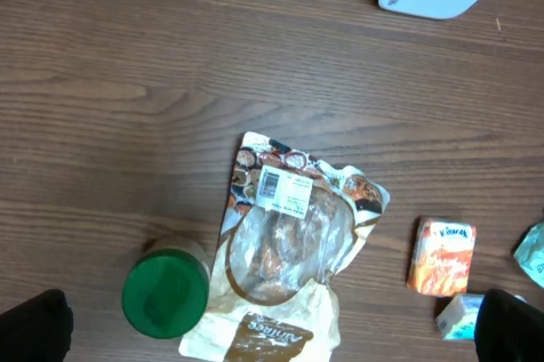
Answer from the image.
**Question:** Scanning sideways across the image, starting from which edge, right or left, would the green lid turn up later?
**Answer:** right

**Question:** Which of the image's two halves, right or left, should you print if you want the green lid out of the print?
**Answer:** right

